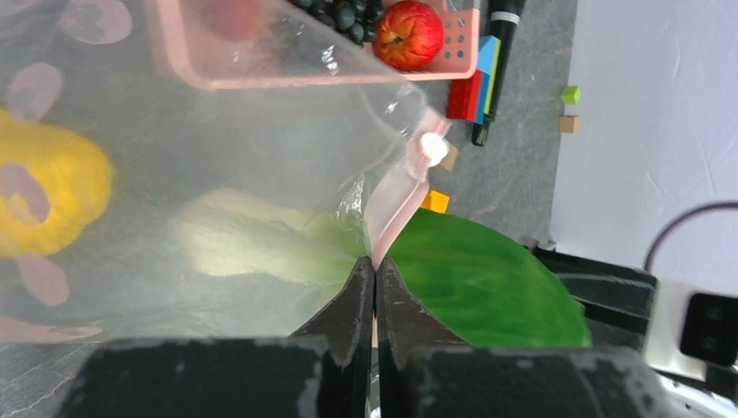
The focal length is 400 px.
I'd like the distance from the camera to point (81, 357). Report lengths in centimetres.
29.1 cm
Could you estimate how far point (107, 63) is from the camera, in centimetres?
27.8 cm
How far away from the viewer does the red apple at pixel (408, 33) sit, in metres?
0.371 m
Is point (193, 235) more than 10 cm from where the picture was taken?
yes
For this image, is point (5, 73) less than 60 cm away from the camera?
yes
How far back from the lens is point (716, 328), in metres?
0.229 m
